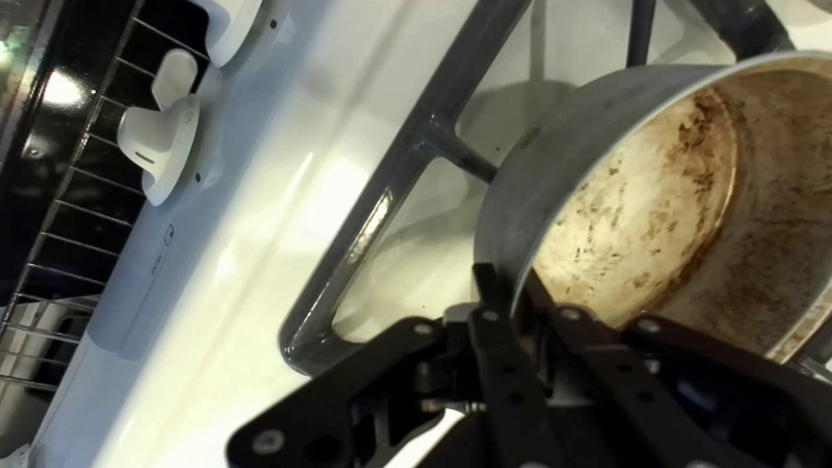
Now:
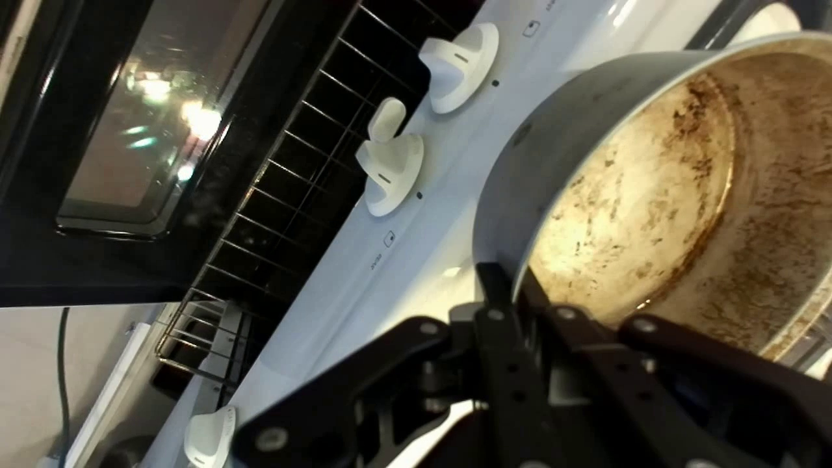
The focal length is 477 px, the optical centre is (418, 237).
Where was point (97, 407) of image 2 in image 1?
out of view
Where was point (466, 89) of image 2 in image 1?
[239, 32]
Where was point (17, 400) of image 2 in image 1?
out of view
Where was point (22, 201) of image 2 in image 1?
out of view
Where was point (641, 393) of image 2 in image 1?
on the gripper
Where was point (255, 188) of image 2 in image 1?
[76, 169]
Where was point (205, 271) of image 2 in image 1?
[31, 271]
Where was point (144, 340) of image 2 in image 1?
out of view
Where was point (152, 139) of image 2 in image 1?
out of view
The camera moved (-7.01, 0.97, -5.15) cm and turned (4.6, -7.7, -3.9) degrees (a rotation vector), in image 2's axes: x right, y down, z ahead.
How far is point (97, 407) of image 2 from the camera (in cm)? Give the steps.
In image 1: out of view, so can't triangulate
Depth ~ 86.3 cm
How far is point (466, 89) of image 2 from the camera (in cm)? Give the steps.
In image 1: (239, 32)
Lens distortion: small
Corrected for the turn = (239, 32) rotated by (-4.6, 7.7, 3.9) degrees = (325, 74)
Disparity in x = 325 - 466 = -141 px
Pixels from centre = 325 - 418 = -93 px
Depth = (focal length * move right - pixels from centre * move ahead) / disparity = (477 * (-7.01) - (-93) * (-5.15)) / (-141) = (-3343.77 - 478.95) / (-141) = -3822.72 / (-141) = 27.1 cm
